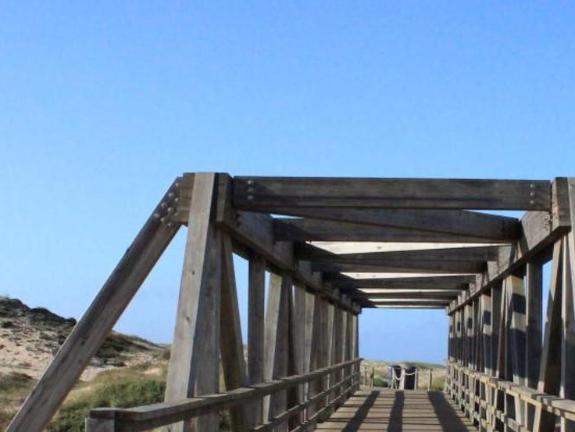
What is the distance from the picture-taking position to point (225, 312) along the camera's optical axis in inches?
384

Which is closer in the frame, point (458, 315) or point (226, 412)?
point (226, 412)

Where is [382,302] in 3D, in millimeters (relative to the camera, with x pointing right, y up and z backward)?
(2205, -2006, -27773)

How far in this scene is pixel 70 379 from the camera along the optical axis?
8173 millimetres

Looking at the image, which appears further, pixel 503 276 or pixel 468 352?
pixel 468 352

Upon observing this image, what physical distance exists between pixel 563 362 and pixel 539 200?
1.47 meters

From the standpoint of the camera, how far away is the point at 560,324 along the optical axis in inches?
384

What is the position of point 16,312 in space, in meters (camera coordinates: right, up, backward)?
(-10.48, -3.82, -47.95)

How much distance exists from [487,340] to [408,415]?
470 cm

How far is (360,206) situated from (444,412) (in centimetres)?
1450

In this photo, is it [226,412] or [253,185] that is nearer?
[253,185]

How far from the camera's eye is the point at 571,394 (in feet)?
31.4

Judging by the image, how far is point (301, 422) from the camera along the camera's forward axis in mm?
15174

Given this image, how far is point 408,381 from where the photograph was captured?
4142 centimetres

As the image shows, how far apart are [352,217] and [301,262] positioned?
18.6 feet

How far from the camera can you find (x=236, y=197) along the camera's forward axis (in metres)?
9.10

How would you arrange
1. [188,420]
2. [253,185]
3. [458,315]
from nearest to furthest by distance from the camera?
[188,420] → [253,185] → [458,315]

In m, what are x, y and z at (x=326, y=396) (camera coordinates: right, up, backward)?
(0.65, -3.05, -20.18)

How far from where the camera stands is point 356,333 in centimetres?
3149

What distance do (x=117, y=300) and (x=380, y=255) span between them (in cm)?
686

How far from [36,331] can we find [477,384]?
29.6 meters

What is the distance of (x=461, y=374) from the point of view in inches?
1019

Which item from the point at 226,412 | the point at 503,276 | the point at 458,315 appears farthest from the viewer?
the point at 458,315
